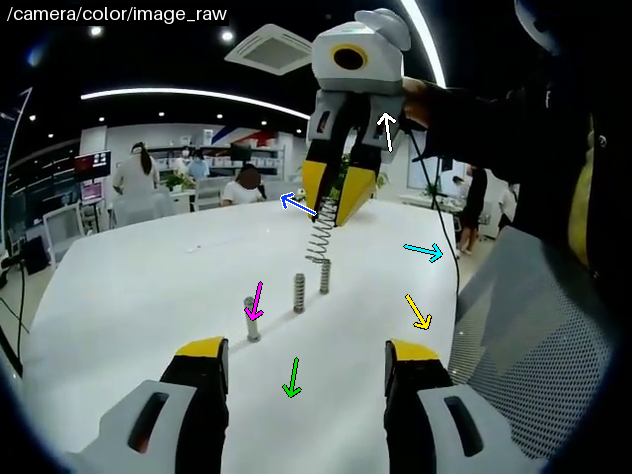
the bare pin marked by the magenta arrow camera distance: 21.2 cm
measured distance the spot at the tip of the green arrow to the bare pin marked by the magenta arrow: 9.3 cm
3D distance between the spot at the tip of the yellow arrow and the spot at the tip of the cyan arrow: 38.5 cm
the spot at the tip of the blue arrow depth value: 160.5 cm
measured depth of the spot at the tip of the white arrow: 14.3 cm
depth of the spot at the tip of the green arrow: 15.8 cm
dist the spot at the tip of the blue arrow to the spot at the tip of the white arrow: 151.5 cm
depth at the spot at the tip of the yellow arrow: 25.0 cm
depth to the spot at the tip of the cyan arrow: 54.7 cm
